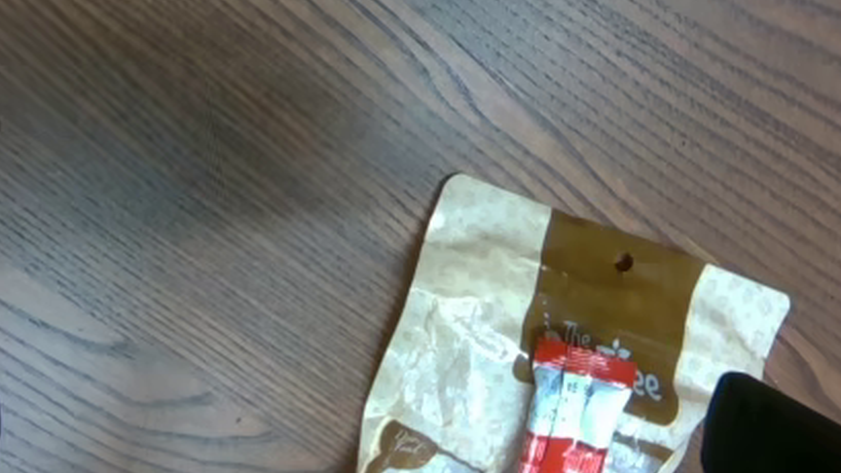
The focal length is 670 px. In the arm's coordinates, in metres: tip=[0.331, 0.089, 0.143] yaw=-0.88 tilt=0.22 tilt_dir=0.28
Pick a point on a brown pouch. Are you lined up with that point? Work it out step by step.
Brown pouch: pixel (527, 272)
Spot straight below the gripper: (299, 164)
Offset right in the image ≈ 0.085 m
Offset up in the image ≈ -0.040 m
Image right, in the arm's axes = (cos(yaw), sin(yaw)) = (cos(-0.88), sin(-0.88)) = (0.637, -0.771)
Image up, in the arm's axes = (-sin(yaw), cos(yaw)) = (0.771, 0.637)
Move = offset right × image right + offset up × image up = 0.085 × (0.637, -0.771) + (-0.040) × (0.771, 0.637) = (0.023, -0.091) m
New position = tip + move = (0.331, 0.089) + (0.023, -0.091) = (0.354, -0.002) m
Length of the move = √(0.023² + (-0.091)²) = 0.094 m
Lined up (within 0.02 m)? 0.094 ≥ 0.02, so no
